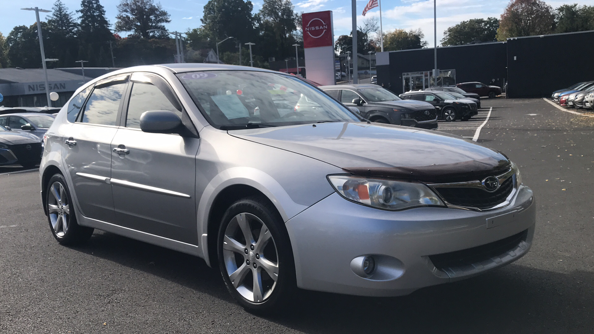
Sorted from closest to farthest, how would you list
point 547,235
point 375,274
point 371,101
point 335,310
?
point 375,274, point 335,310, point 547,235, point 371,101

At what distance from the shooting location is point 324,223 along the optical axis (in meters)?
2.89

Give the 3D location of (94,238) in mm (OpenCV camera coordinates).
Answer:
(-2133, 755, 5613)

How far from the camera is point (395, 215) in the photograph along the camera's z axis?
2791mm

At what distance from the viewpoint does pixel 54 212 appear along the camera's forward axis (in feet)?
17.6

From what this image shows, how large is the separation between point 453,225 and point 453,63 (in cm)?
5491

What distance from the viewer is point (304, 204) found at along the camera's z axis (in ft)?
9.75

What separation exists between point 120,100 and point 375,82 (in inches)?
2390

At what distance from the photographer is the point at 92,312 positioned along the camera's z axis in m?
3.57

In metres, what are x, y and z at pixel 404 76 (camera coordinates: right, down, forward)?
(11.27, -9.48, 55.78)

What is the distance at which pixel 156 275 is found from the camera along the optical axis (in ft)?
14.1

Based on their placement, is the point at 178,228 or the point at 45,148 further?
the point at 45,148

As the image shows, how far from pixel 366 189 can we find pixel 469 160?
2.37 feet

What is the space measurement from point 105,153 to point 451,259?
2.89 metres

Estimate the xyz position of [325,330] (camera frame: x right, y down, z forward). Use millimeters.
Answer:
(168, 959, 3123)

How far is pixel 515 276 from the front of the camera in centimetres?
392

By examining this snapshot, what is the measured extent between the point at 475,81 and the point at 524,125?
36.7 meters

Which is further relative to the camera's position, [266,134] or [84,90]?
[84,90]

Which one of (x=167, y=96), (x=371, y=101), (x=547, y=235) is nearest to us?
(x=167, y=96)

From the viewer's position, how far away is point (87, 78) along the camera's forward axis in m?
71.6

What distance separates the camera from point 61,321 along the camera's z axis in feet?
11.3

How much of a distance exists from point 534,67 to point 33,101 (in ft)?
169

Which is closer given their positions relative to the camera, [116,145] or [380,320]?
[380,320]
